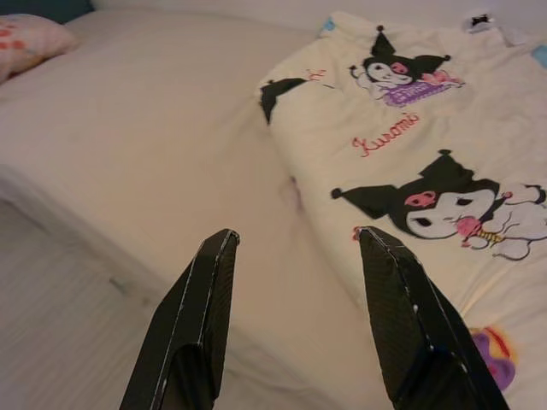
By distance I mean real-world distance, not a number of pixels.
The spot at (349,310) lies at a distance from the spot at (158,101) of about 711mm.
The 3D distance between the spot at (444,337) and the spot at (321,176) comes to 530mm.
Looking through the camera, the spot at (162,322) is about 70mm away.
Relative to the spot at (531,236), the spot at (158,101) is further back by 494mm.
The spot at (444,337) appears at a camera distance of 68mm.
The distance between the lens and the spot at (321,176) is 591mm.
